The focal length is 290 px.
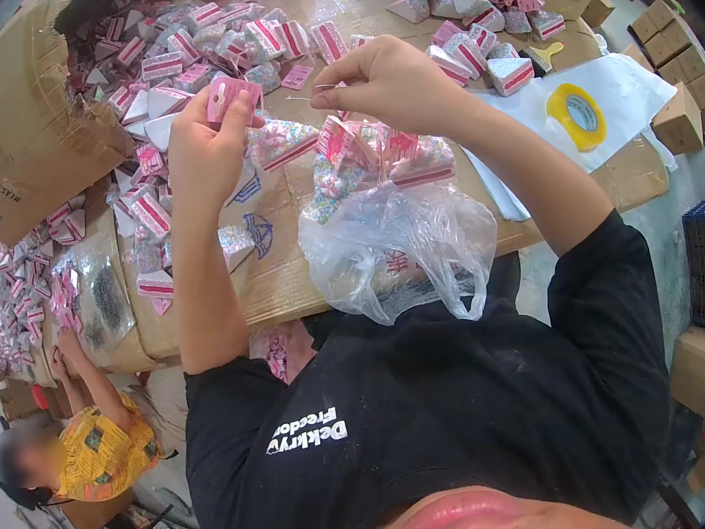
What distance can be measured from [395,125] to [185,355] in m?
0.34

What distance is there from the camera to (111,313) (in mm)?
536

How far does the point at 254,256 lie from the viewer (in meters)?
0.49

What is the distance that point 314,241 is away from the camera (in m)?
0.38

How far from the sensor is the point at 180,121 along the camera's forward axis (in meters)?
0.19

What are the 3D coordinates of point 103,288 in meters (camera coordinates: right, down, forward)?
(-0.654, 0.053, 0.537)

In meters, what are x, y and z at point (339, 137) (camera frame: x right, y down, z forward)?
(-0.013, -0.140, 0.294)

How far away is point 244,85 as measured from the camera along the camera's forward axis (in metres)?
0.22

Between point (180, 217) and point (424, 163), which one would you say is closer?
point (180, 217)

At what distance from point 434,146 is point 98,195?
852 mm

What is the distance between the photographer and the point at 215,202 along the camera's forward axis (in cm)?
22.9

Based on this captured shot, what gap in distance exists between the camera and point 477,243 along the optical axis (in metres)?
0.40

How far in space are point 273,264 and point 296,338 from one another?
1.637ft

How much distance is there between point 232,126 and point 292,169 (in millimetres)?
270

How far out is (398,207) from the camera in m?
0.35

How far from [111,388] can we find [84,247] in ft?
1.39

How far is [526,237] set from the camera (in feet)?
1.48

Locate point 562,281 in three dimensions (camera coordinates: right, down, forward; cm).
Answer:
(25.4, 1.7, 27.6)

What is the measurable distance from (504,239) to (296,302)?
38.0cm
